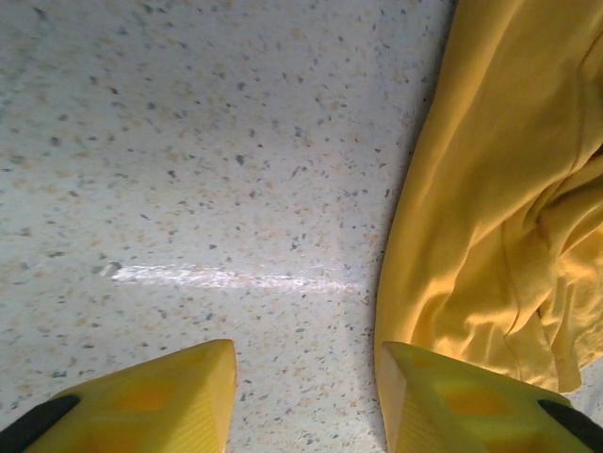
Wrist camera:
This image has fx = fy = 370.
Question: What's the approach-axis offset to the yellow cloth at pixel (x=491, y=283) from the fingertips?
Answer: approximately 10.9 centimeters

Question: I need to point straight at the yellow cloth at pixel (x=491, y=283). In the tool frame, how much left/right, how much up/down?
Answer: right 10.8 centimeters; down 5.4 centimeters

